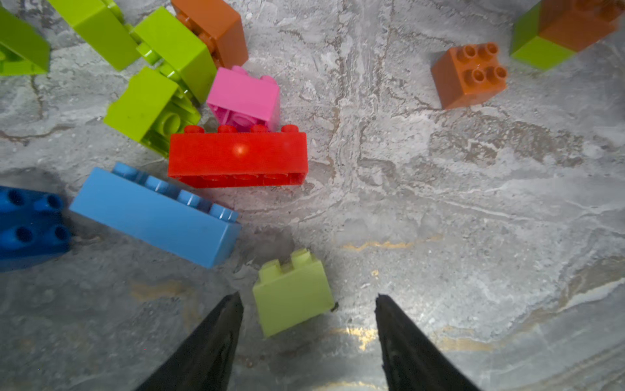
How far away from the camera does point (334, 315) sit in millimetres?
125

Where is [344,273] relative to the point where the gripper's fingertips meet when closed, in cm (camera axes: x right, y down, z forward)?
(2.1, -0.2, 3.4)

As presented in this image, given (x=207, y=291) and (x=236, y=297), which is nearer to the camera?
(x=236, y=297)

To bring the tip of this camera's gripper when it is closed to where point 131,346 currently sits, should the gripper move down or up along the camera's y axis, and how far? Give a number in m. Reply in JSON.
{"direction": "down", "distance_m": 0.028}

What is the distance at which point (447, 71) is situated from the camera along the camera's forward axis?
0.480 ft

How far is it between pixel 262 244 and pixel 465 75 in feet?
0.529

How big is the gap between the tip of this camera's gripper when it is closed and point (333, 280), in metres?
0.036

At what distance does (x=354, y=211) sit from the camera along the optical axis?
136 mm

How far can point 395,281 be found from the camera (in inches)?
5.17

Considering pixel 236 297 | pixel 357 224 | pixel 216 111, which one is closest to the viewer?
pixel 236 297

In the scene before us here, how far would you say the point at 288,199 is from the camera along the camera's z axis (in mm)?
133

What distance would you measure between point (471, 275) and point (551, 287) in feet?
0.181

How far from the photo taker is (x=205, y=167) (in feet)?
0.328

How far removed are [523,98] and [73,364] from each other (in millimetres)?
319

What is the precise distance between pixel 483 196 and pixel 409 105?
2.98 inches

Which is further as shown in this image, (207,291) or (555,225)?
(555,225)

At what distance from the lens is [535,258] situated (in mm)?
143

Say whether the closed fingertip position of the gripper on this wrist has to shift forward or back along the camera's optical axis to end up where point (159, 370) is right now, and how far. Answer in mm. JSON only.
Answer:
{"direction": "back", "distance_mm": 37}

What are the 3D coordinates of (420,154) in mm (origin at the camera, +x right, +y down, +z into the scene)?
(76, -19, 147)

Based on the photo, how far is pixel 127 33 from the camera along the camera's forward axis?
0.124 m

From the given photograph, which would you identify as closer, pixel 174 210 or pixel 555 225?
pixel 174 210

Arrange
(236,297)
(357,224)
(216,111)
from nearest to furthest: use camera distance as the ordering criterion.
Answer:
(236,297), (216,111), (357,224)

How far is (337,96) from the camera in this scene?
148 millimetres

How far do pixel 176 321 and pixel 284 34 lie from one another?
0.179 metres

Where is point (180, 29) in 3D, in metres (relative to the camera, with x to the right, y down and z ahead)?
(-0.064, -0.073, 0.110)

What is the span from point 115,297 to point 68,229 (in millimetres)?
42

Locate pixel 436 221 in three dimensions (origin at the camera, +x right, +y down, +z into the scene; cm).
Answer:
(8.3, 2.2, 14.0)
